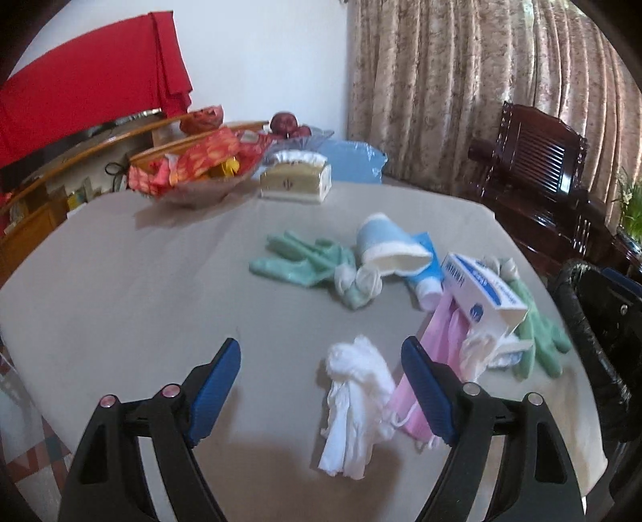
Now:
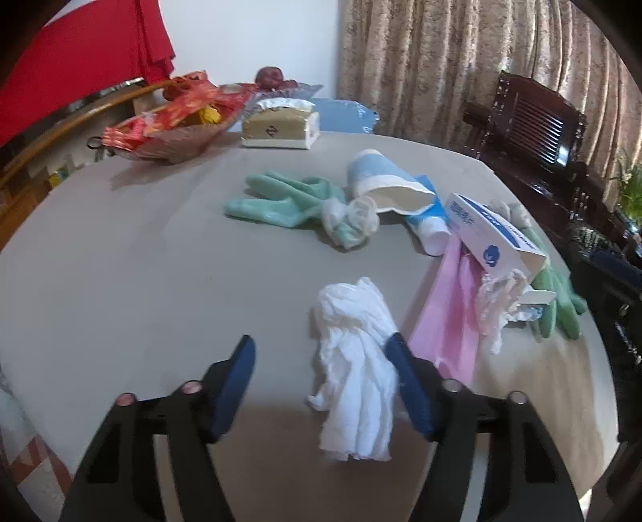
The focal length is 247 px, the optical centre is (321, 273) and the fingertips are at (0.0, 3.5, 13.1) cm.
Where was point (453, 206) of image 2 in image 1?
[448, 266]
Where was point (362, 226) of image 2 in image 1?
[368, 290]
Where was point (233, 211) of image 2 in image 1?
[257, 269]
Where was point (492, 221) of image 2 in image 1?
[479, 281]
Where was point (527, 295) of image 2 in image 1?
[503, 347]
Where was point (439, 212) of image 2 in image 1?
[436, 270]
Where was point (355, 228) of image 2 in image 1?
[362, 292]
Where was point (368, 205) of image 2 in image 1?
[374, 271]
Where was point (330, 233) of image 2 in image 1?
[341, 294]
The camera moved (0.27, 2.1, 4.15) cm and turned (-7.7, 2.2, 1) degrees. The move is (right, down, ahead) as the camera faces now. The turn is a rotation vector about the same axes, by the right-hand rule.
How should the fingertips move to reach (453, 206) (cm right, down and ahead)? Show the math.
In image 1: (448, 266)
Lens distortion: too large to triangulate
Depth by eye ≈ 21.0 cm
Right of the camera ≈ 12.9 cm
Down from the camera ≈ -6.5 cm
From the fingertips = (right, down, depth) - fingertips = (12.9, -6.5, 21.0) - (0.0, 3.5, 13.1) = (12.9, -10.0, 7.9) cm
If I closed now, would that point be between the fingertips? no
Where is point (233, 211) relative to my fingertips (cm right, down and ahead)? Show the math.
In image 1: (257, 269)
Lens distortion: too large to triangulate
Depth by eye ≈ 22.3 cm
Right of the camera ≈ -8.5 cm
Down from the camera ≈ -6.0 cm
From the fingertips = (right, down, depth) - fingertips = (-8.5, -6.0, 22.3) - (0.0, 3.5, 13.1) = (-8.5, -9.5, 9.2) cm
If I closed now, would that point be between the fingertips? no
